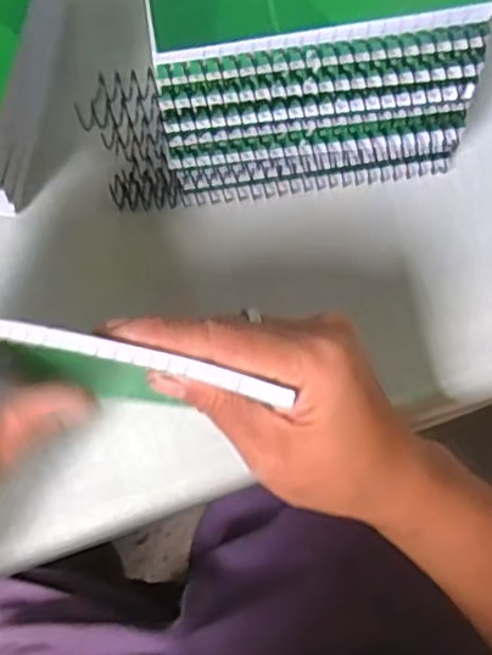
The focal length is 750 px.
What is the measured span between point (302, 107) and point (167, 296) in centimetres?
10.4

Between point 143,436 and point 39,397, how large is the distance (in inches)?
3.01

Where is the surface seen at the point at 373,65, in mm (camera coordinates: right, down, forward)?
(50, -104, 307)

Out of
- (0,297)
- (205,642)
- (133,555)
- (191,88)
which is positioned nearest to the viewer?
(191,88)

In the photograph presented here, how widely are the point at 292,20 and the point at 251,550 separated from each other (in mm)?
329

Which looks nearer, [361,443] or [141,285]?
[361,443]

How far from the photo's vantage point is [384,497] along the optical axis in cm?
28.8

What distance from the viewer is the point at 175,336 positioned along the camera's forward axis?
0.261m

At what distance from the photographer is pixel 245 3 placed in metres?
0.296

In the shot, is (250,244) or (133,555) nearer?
(250,244)

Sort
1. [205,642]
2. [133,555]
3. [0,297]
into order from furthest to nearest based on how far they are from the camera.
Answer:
[133,555] → [205,642] → [0,297]

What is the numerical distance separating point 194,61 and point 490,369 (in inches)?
7.43

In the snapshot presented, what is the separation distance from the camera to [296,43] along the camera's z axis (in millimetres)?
297

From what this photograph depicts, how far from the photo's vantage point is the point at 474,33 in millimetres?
301

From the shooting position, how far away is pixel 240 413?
0.910ft

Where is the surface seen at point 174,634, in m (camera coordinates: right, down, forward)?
(-0.045, 0.194, 0.466)

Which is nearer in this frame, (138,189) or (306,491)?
(306,491)

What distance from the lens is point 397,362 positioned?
0.350 meters

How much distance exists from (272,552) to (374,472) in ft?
0.724

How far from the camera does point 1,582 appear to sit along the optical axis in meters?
0.555

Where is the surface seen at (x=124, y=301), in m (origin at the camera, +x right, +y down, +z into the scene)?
(-0.058, -0.012, 0.357)

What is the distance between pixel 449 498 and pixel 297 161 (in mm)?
162

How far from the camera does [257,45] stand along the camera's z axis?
296 mm
